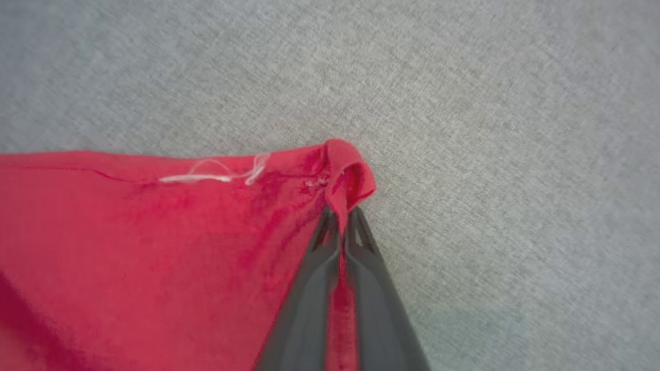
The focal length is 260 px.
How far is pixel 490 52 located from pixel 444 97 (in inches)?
1.19

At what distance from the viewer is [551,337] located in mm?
107

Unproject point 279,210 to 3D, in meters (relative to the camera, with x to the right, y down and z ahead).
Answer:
(-0.019, 0.010, 0.099)

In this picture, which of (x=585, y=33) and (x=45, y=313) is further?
(x=585, y=33)

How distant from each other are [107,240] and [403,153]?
0.120 metres

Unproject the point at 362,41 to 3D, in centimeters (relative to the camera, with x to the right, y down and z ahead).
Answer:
(1.3, -6.0, 10.9)

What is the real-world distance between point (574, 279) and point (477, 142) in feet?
0.237

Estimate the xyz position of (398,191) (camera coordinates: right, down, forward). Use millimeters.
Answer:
(27, 3, 106)

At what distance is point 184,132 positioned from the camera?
106 millimetres

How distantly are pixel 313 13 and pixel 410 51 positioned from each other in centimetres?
4.4

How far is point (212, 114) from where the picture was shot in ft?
0.348

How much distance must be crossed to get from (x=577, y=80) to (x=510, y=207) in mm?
68

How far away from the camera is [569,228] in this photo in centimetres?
10.9

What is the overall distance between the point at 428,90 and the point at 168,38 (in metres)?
0.110

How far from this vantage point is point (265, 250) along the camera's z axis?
99 mm

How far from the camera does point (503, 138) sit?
109 millimetres

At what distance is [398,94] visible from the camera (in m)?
0.108

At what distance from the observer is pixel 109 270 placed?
0.097m

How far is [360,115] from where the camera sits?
10.7 cm
